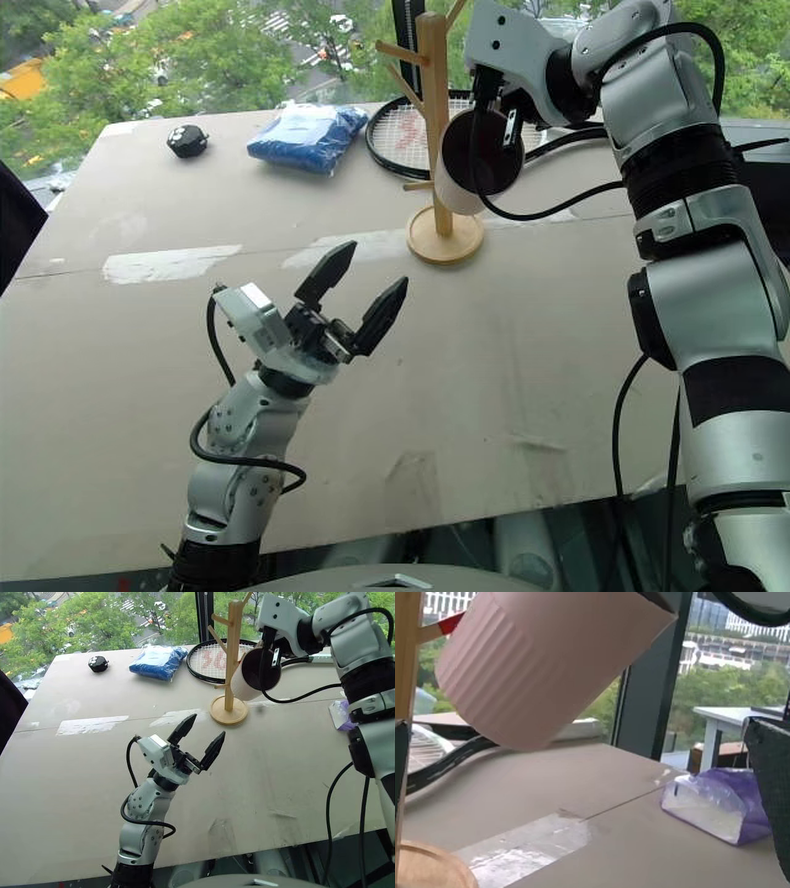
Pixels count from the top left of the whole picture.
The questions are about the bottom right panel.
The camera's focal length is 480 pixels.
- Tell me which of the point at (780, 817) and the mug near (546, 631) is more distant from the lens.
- the mug near (546, 631)
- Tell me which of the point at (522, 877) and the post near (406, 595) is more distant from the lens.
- the point at (522, 877)
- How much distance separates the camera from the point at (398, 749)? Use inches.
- 3.6 in
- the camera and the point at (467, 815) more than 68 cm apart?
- no
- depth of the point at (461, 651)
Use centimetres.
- 22.4 cm
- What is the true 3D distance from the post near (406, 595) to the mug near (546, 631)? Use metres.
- 0.067 m
